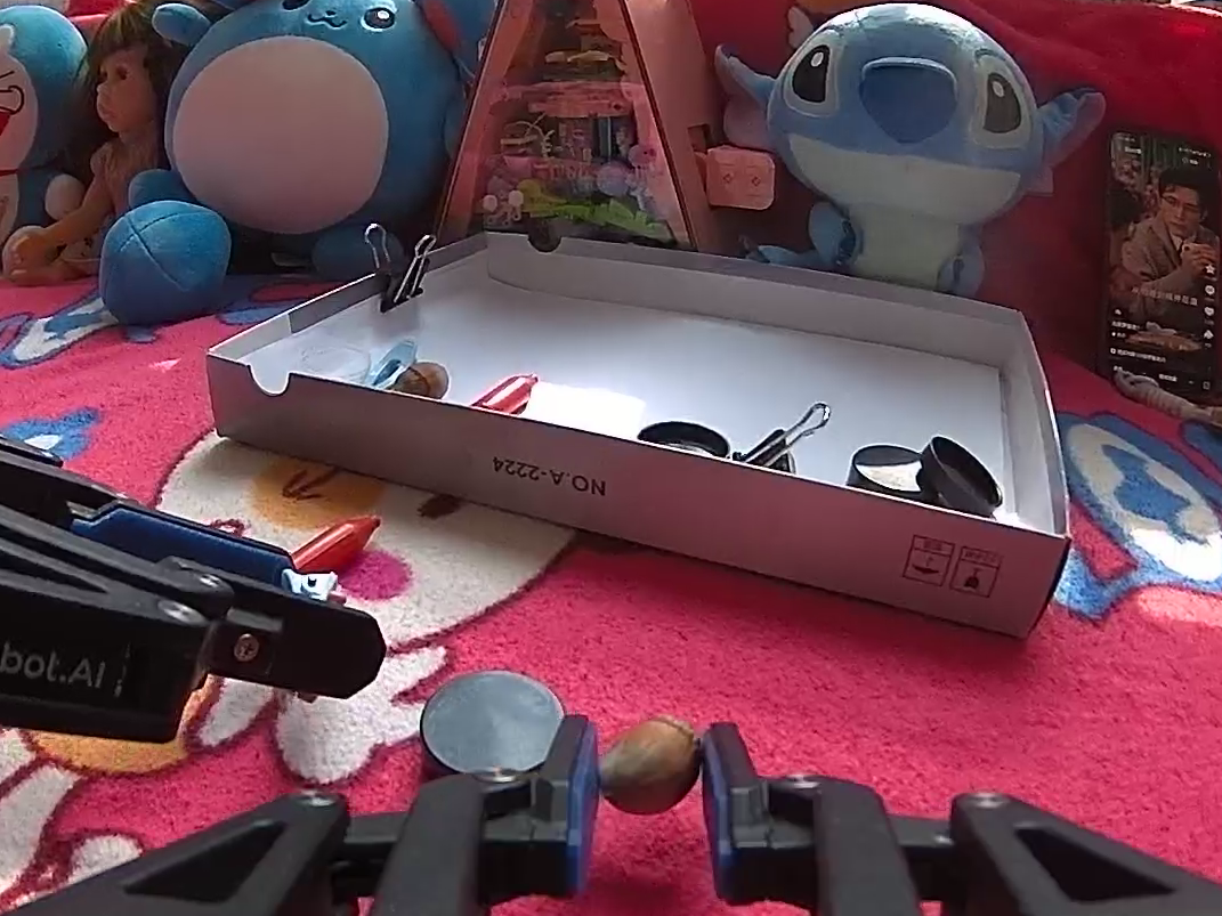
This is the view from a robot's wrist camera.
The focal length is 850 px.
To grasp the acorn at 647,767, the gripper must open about 0.7 in.
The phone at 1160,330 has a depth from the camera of 16.2 in.
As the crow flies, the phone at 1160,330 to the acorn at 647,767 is 16.9 in.
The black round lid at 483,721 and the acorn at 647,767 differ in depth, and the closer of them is the acorn.
